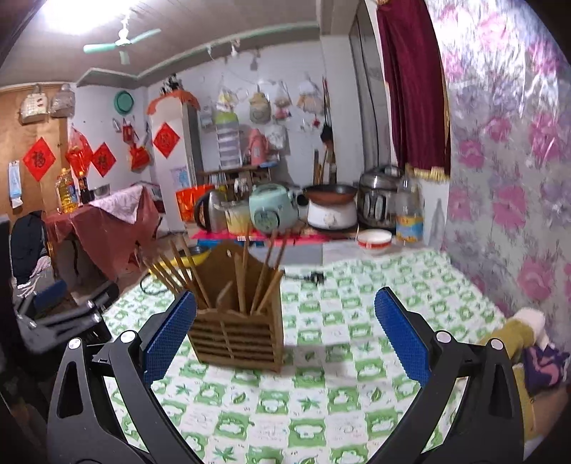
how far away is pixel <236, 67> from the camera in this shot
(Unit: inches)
Approx. 81.8in.

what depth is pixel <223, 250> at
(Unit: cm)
Approx. 31.2cm.

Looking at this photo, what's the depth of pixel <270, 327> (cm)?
Approx. 26.4cm.

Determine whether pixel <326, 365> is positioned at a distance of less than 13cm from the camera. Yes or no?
No.

